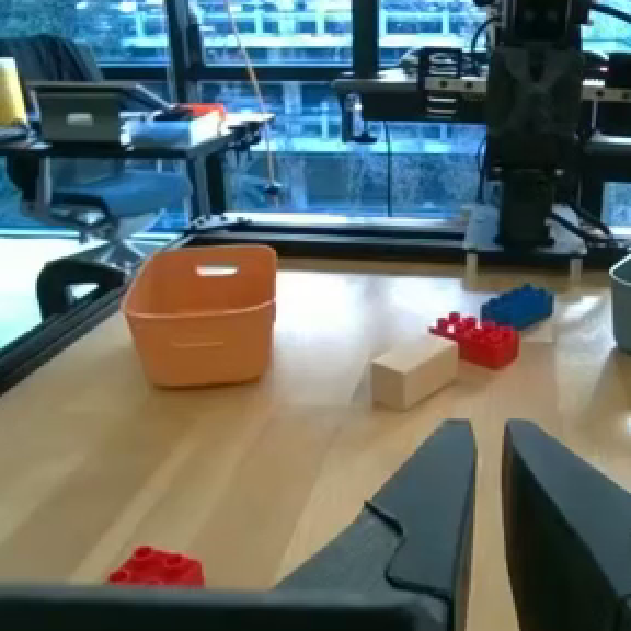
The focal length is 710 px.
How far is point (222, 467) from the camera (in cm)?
41.4
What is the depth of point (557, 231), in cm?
78.2
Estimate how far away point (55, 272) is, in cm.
64.0
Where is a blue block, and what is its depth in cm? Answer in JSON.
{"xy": [520, 307], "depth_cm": 60.7}
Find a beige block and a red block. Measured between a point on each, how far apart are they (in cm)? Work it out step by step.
Beige block: at (419, 366), depth: about 47.9 cm
Red block: at (487, 340), depth: about 54.0 cm
Difference across the image: about 5.4 cm
Depth difference = 54.0 - 47.9 = 6.1 cm
Straight-line distance = sqrt(difference across the image^2 + depth difference^2) = sqrt(5.4^2 + 6.1^2) = 8.1 cm
